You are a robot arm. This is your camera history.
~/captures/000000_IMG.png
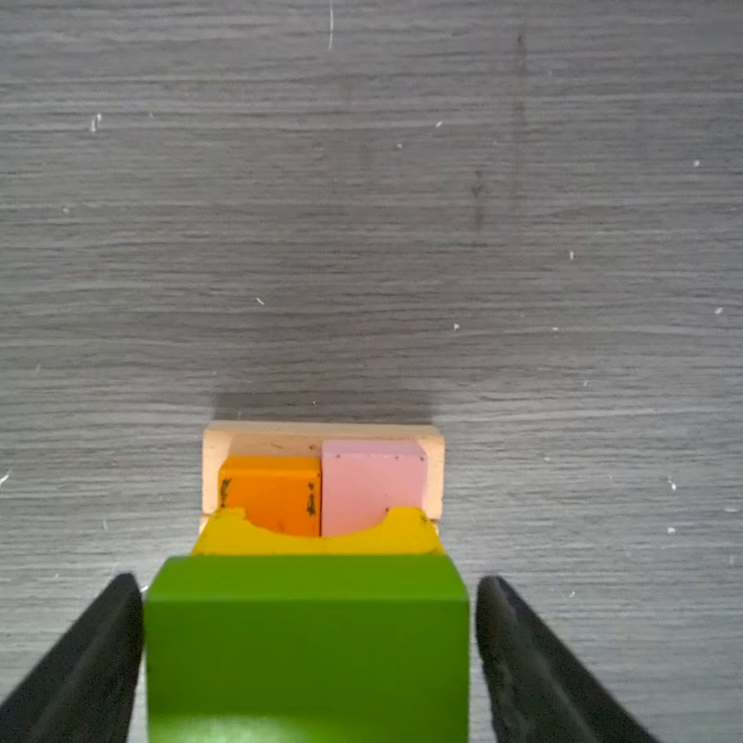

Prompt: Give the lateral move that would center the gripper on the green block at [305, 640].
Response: left 2 millimeters

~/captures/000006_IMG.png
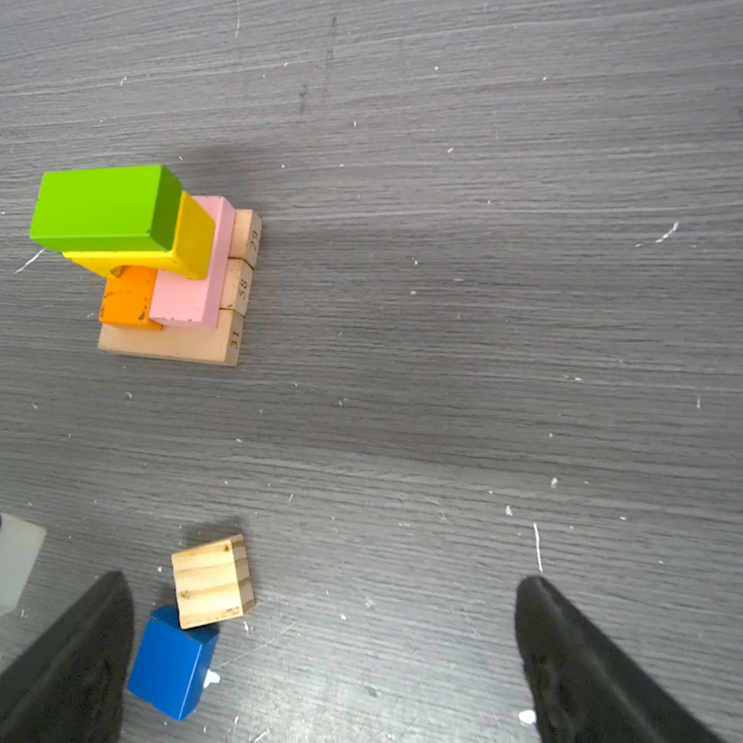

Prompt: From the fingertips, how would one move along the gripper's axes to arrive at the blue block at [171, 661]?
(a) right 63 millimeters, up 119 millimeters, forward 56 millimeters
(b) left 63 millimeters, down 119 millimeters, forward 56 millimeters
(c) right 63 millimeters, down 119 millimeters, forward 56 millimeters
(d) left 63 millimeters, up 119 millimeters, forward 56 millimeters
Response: b

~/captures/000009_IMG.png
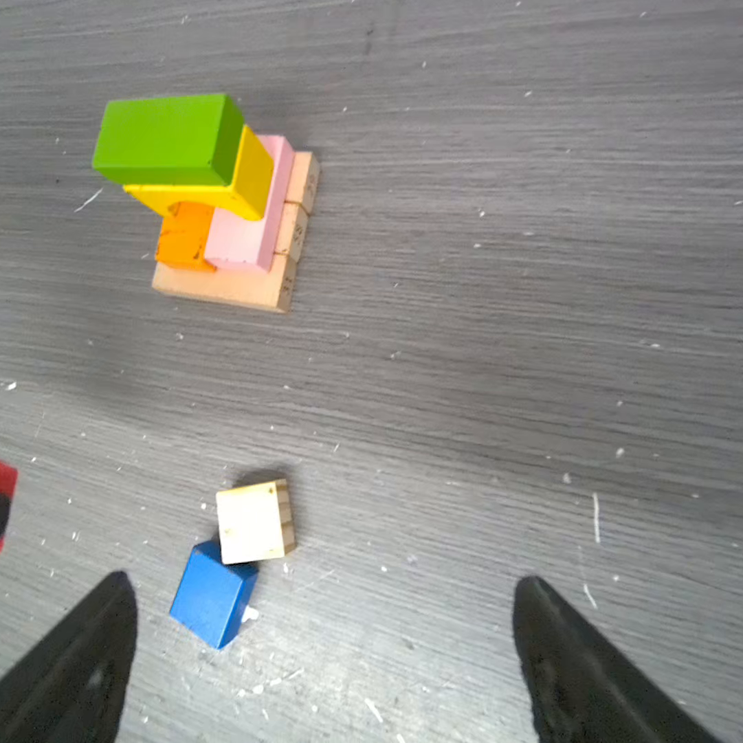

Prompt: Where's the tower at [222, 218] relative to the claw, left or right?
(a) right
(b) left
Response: b

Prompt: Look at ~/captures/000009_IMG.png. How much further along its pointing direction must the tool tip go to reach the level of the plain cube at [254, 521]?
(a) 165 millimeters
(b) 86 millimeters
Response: b

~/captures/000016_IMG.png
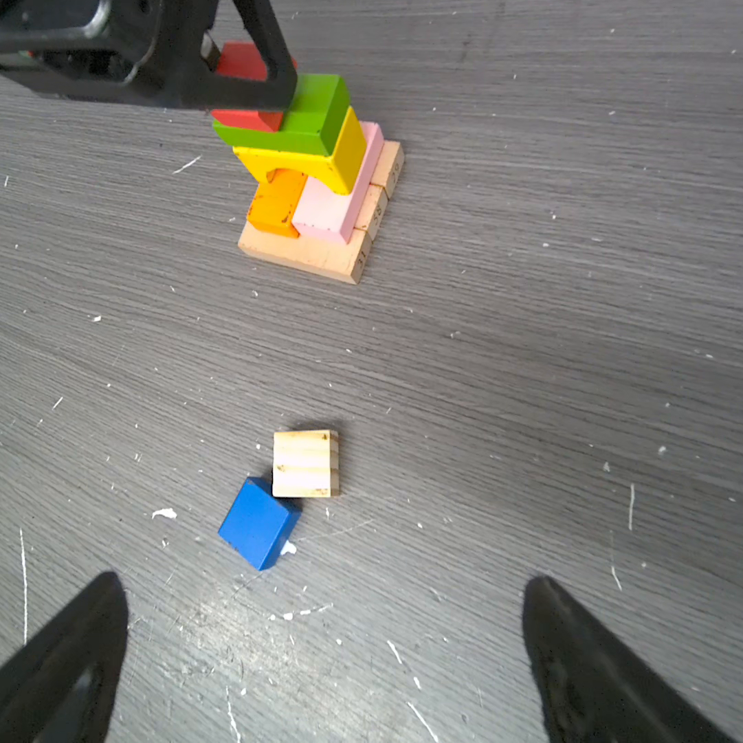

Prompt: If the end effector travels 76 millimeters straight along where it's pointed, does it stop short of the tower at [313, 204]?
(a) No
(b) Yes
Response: b

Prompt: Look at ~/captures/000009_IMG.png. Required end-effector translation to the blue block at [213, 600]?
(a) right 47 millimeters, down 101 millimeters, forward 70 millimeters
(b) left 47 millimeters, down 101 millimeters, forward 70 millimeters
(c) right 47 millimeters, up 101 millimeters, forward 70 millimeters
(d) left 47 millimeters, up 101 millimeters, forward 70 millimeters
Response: b

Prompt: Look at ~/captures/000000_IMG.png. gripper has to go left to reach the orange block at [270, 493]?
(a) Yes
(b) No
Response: a

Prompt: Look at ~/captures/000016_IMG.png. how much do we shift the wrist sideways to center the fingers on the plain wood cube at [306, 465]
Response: left 6 millimeters

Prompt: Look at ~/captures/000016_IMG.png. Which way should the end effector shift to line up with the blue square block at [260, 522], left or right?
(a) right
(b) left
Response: b

